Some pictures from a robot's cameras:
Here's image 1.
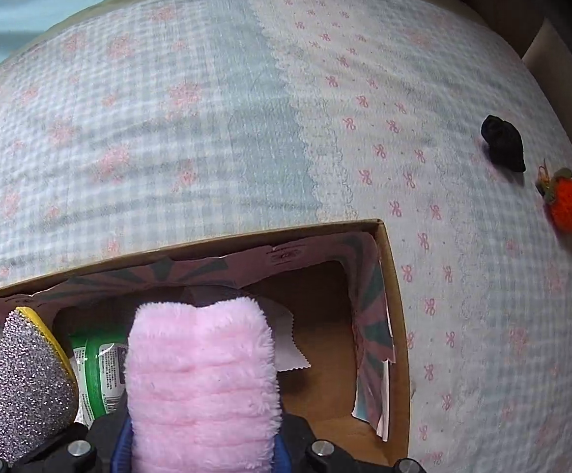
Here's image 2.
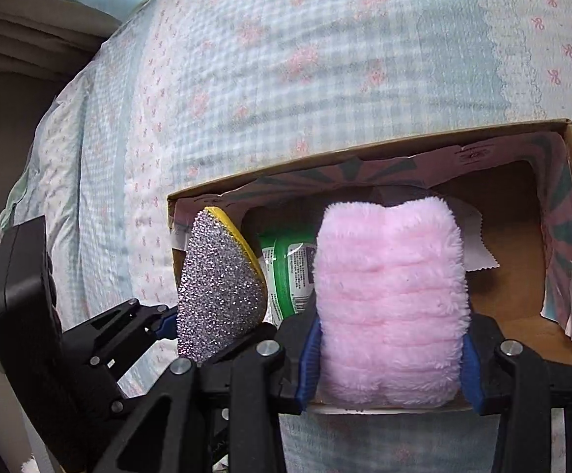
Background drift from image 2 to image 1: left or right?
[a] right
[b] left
[b]
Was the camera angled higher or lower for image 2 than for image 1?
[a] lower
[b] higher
[a]
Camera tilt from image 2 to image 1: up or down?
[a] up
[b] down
[a]
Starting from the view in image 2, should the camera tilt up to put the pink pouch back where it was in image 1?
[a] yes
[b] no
[a]
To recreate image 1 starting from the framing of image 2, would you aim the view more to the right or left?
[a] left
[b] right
[b]
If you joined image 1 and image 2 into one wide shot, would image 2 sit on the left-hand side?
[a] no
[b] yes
[b]
